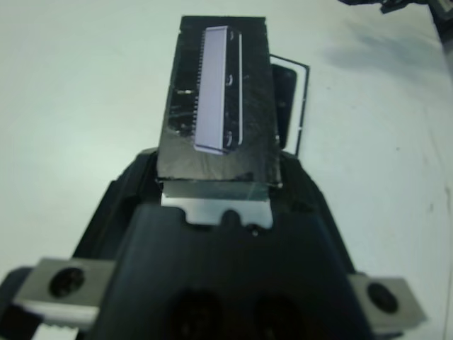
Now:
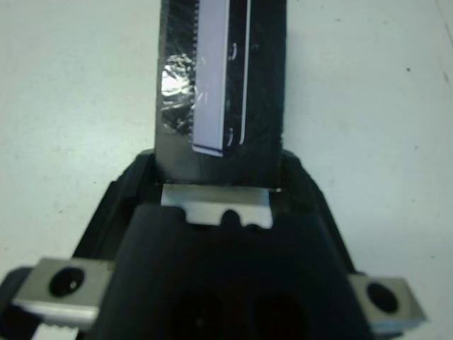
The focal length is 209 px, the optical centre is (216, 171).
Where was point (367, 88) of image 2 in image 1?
[373, 154]
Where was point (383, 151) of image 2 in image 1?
[380, 197]
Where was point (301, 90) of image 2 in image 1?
[327, 142]
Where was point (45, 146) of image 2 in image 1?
[156, 126]
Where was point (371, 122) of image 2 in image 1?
[373, 176]
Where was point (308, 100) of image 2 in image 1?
[330, 149]
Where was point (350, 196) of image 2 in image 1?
[351, 221]
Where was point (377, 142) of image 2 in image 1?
[375, 190]
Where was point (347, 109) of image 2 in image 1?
[356, 163]
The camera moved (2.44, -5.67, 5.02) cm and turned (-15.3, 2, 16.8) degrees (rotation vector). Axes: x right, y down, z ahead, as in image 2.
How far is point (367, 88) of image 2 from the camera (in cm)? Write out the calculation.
In image 1: (373, 154)
Lens distortion: small
With the camera's turn undone = (373, 154) rotated by (15.3, -2, -16.8) degrees = (355, 49)
Shift in y = 49 - 88 = -39 px
Pixels from centre = 49 - 171 = -122 px
Depth = (focal length × move down - pixels from centre × move ahead) / shift = (209 × (-5.67) - (-122) × 5.02) / (-39) = (-1185.03 - (-612.44)) / (-39) = -572.59 / (-39) = 14.7 cm
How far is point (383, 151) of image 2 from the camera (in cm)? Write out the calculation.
In image 1: (380, 197)
Lens distortion: small
With the camera's turn undone = (380, 197) rotated by (15.3, -2, -16.8) degrees = (366, 94)
Shift in y = 94 - 151 = -57 px
Pixels from centre = 94 - 171 = -77 px
Depth = (focal length × move down - pixels from centre × move ahead) / shift = (209 × (-5.67) - (-77) × 5.02) / (-57) = (-1185.03 - (-386.54)) / (-57) = -798.49 / (-57) = 14.0 cm
